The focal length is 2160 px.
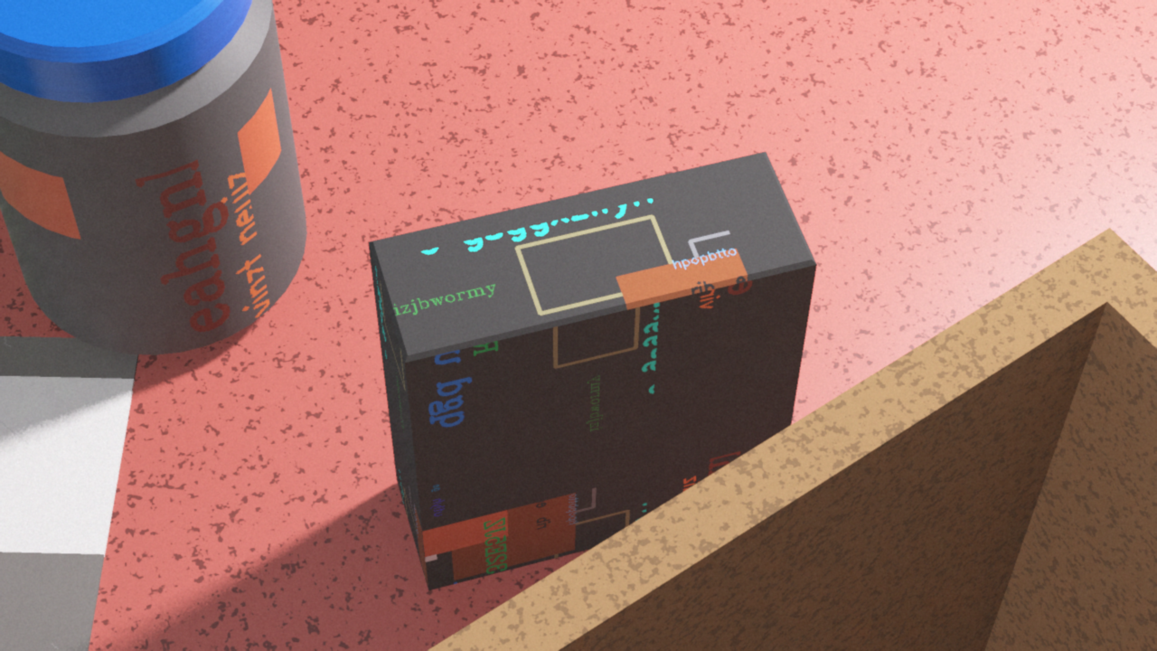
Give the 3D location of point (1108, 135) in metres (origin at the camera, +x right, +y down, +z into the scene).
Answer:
(0.126, -0.045, 0.515)

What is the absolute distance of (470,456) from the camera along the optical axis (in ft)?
1.329

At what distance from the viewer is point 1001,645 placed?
27.0 centimetres

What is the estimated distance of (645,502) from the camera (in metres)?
0.439

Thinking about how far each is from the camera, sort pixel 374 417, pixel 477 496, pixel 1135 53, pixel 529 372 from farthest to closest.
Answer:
pixel 1135 53
pixel 374 417
pixel 477 496
pixel 529 372

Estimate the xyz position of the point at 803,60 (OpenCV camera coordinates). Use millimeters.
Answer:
(55, -65, 528)

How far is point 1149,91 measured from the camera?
0.523 m

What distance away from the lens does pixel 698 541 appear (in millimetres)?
197

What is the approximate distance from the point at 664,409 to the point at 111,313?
0.125 meters

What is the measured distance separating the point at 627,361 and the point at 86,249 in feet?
0.392

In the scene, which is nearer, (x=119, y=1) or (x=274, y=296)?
(x=119, y=1)

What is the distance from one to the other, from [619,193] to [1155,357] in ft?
0.634

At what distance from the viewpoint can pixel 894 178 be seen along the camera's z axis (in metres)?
0.507

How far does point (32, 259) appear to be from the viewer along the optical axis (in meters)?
0.455

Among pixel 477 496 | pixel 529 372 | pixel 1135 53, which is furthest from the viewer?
pixel 1135 53

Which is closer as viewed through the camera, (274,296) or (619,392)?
(619,392)

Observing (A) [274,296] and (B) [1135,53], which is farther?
(B) [1135,53]

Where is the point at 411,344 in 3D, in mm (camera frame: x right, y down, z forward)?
(-29, 3, 376)

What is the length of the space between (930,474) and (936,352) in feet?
0.048

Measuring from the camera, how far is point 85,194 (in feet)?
1.388

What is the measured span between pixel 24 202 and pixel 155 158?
1.37 inches

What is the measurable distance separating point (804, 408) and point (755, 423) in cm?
4.5

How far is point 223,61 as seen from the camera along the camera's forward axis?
416mm
